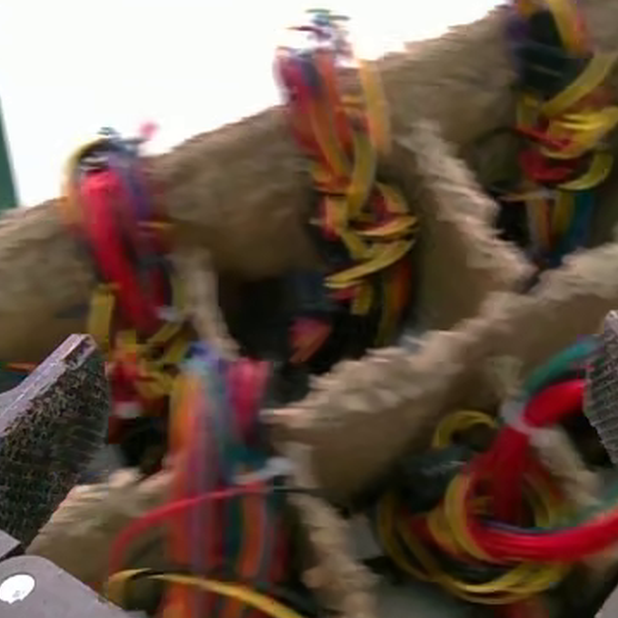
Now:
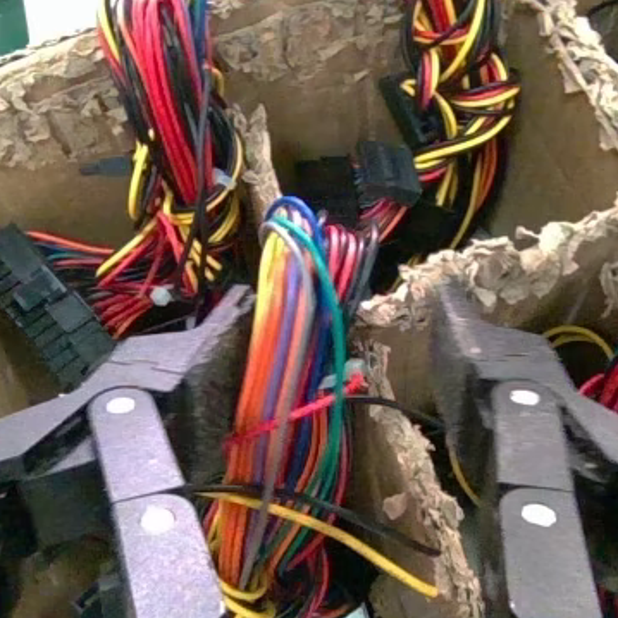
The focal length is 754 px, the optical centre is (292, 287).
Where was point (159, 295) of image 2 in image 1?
[126, 410]
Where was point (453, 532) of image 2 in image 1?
[362, 595]
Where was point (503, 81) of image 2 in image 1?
[397, 213]
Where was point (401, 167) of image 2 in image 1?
[316, 292]
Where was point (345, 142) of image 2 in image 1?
[279, 264]
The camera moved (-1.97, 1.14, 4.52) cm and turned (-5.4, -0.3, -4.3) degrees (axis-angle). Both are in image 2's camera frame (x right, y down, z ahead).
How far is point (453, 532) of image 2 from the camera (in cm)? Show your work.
In image 1: (362, 595)
Lens distortion: small
Without the rotation = (362, 595) rotated by (5.4, 0.3, 4.3) degrees = (344, 519)
Disparity in x = 344 - 453 = -109 px
Pixels from centre = 344 - 292 = 52 px
Depth = (focal length * move right - pixels from centre * move ahead) / disparity = (754 * (-1.97) - 52 * 4.52) / (-109) = (-1485.38 - 235.04) / (-109) = -1720.42 / (-109) = 15.8 cm
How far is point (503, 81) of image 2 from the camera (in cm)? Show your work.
In image 1: (397, 213)
Lens distortion: small
Without the rotation = (397, 213) rotated by (5.4, 0.3, 4.3) degrees = (410, 149)
Disparity in x = 410 - 503 = -93 px
Pixels from centre = 410 - 292 = 118 px
Depth = (focal length * move right - pixels from centre * move ahead) / disparity = (754 * (-1.97) - 118 * 4.52) / (-93) = (-1485.38 - 533.36) / (-93) = -2018.74 / (-93) = 21.7 cm
